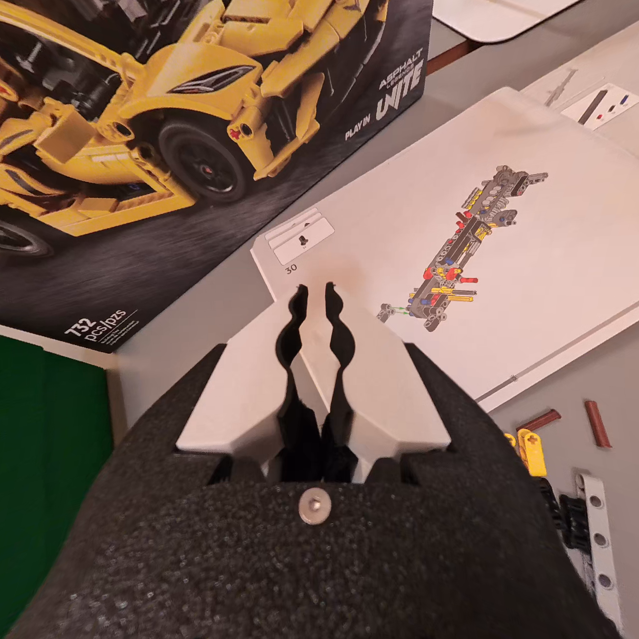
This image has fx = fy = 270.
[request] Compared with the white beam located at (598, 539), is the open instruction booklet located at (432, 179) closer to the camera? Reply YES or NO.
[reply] NO
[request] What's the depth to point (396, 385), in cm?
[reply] It's about 7.9 cm away.
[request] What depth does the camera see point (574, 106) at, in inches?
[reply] Maybe 8.6 in.
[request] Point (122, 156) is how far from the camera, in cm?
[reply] It's 15.0 cm away.
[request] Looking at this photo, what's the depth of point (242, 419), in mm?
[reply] Approximately 70 mm.
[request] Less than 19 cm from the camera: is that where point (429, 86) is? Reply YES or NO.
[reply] NO
